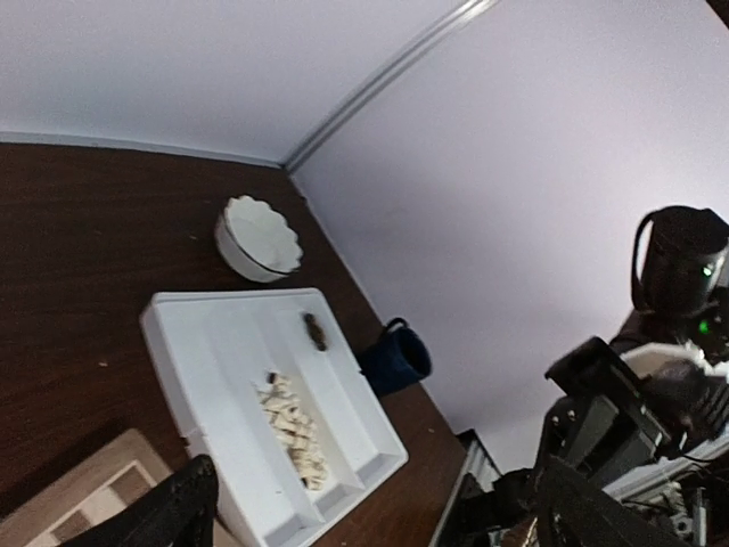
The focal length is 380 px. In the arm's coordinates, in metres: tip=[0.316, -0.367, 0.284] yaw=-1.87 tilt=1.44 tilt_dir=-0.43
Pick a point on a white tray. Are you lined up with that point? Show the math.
White tray: at (216, 342)
Going straight down, the gripper lands: below the picture
Error right in the picture ≈ 0.008 m
Error up in the picture ≈ 0.243 m
Picture right, in the arm's axes = (cos(yaw), sin(yaw)) = (cos(-1.87), sin(-1.87)) = (-0.295, -0.956)
Picture up, in the arm's axes = (-sin(yaw), cos(yaw)) = (0.956, -0.295)
Move = error right · picture right + error up · picture up = 0.008 · (-0.295, -0.956) + 0.243 · (0.956, -0.295) = (0.230, -0.079) m
Goal = tip + move = (0.316, -0.367) + (0.230, -0.079) = (0.546, -0.446) m
Length of the move = √(0.230² + (-0.079)²) = 0.243 m
Lined up (within 0.02 m)? 0.243 ≥ 0.02, so no
